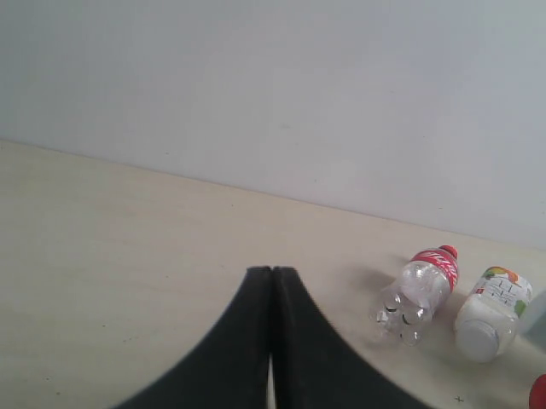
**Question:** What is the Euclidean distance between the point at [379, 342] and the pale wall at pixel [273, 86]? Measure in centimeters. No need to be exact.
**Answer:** around 39 centimeters

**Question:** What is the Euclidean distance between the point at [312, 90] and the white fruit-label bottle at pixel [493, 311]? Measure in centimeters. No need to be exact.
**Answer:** around 38 centimeters

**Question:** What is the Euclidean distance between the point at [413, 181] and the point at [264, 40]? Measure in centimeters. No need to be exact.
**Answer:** around 35 centimeters

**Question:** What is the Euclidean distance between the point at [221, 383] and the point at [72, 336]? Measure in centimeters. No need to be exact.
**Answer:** around 35 centimeters

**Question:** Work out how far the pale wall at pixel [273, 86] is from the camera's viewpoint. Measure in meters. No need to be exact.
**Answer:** around 0.64 meters

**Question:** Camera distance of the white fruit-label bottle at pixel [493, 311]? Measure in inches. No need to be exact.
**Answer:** around 19 inches

